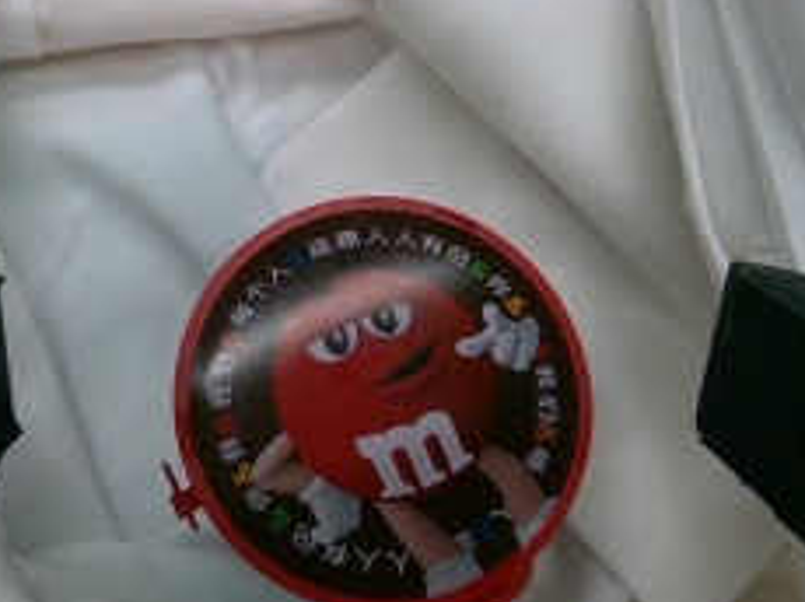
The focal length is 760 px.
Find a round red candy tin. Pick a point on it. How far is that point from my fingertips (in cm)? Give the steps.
Where the fingertips would meet: pixel (369, 304), depth ≈ 11.2 cm
Round red candy tin: pixel (386, 379), depth ≈ 11.4 cm
Forward = object depth - fingertip depth = 11.4 - 11.2 = 0.2 cm
Right of the fingertips ≈ 0.3 cm
Down from the fingertips ≈ 1.1 cm
Straight-line distance = √(forward² + right² + down²) = √(0.2² + 0.3² + 1.1²) = 1.2 cm
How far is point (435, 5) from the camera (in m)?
0.177
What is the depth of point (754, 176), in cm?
14.0
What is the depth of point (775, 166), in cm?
13.5
